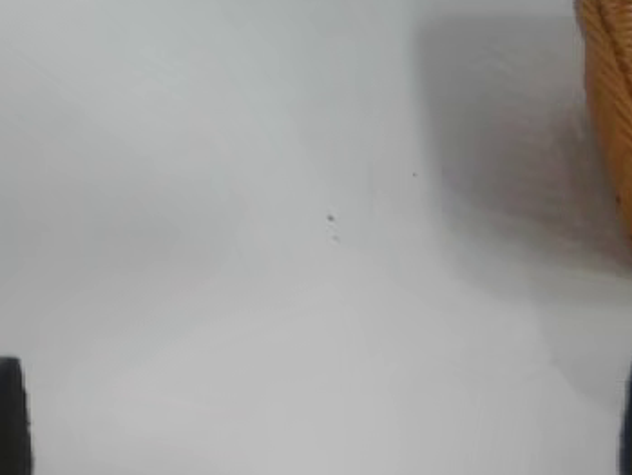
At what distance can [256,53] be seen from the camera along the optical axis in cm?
53.1

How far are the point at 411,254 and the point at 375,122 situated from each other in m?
0.088

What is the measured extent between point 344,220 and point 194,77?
0.126 meters

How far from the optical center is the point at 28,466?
0.126 m

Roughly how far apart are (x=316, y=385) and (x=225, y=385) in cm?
3.9

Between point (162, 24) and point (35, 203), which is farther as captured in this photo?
point (162, 24)

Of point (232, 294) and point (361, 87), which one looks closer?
point (232, 294)

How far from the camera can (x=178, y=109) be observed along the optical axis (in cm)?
50.2

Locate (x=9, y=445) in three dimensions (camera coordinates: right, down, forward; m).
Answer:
(-0.038, 0.026, 0.118)

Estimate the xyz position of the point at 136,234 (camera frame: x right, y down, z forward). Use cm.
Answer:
(-8.6, -0.1, 45.2)

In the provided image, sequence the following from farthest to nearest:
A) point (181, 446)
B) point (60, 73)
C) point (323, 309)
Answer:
1. point (60, 73)
2. point (323, 309)
3. point (181, 446)

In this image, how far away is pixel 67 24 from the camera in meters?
0.537

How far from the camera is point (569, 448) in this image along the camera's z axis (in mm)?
397

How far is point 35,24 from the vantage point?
0.536 metres

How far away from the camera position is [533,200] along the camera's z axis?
0.477 meters

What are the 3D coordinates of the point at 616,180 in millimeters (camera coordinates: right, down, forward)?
(147, -28, 456)

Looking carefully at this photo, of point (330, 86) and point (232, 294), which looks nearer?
point (232, 294)

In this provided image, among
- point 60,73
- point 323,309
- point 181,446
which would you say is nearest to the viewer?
point 181,446

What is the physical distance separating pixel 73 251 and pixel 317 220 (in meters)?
0.118

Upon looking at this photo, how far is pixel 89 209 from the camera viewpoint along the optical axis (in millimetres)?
459

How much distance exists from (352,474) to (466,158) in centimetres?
18.6

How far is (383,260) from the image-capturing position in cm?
45.0

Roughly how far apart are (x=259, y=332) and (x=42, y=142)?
15.9 centimetres
